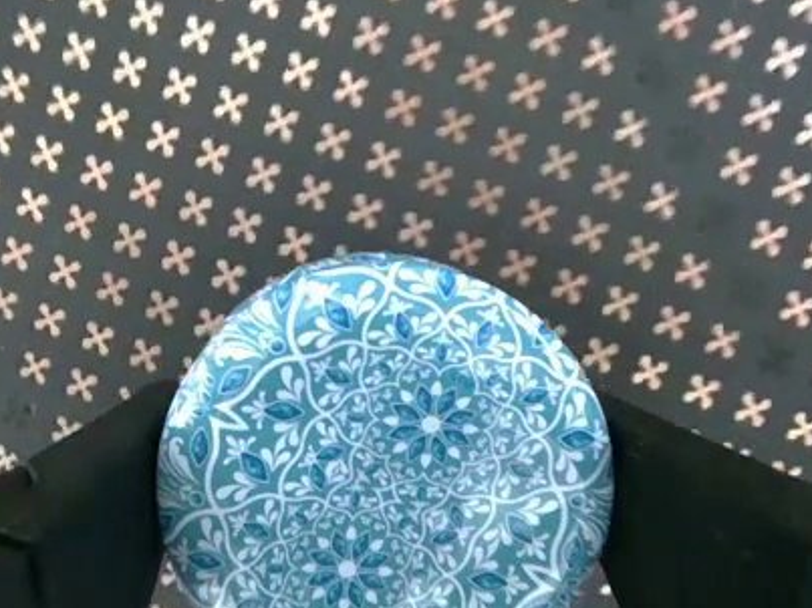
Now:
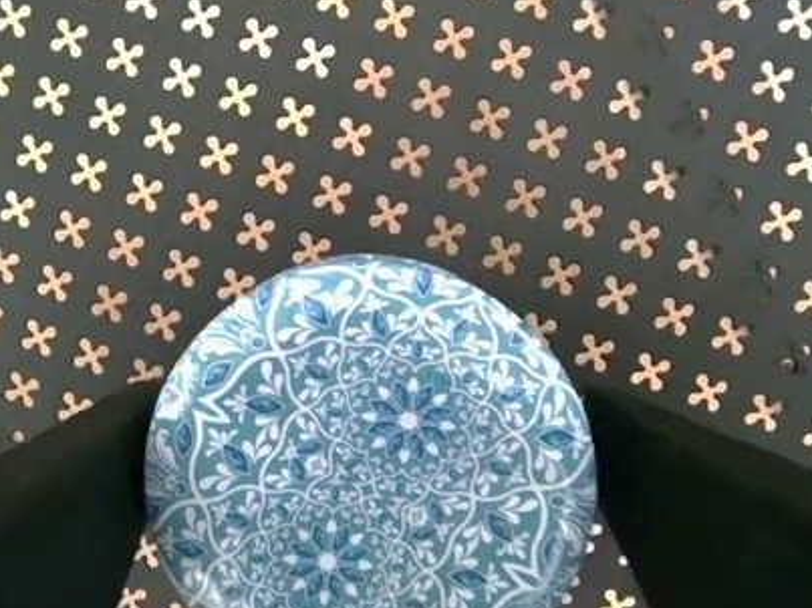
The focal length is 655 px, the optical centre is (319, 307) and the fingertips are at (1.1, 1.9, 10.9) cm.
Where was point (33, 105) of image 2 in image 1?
[47, 111]
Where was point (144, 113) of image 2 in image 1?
[146, 118]
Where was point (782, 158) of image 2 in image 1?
[770, 181]
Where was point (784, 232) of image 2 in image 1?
[771, 247]
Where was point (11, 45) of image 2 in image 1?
[28, 58]
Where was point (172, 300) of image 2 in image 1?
[169, 287]
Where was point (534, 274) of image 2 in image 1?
[546, 284]
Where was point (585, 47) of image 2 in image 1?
[591, 80]
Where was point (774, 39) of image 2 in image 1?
[762, 76]
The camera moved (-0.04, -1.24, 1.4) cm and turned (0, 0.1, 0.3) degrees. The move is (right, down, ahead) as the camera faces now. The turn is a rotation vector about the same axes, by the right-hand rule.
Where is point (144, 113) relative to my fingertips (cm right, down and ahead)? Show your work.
Match in image 1: (146, 118)
Lens distortion: small
Corrected for the turn = (146, 118) rotated by (0, -0.1, -0.3) degrees = (144, 119)
Shift in y = 119 - 113 = 6 px, too small to triangulate
Depth by eye ~ 12.4 cm
Right of the camera = (x - centre x) * depth / focal length = (144 - 319) * 12.4 / 655 = -3.3 cm
Down from the camera = (y - centre y) * depth / focal length = (113 - 307) * 12.4 / 655 = -3.7 cm
From the fingertips = (right, down, depth) - fingertips = (-3.3, -3.7, 12.4) - (1.1, 1.9, 10.9) = (-4.4, -5.6, 1.5) cm
Would closing now pinch that exact spot? no
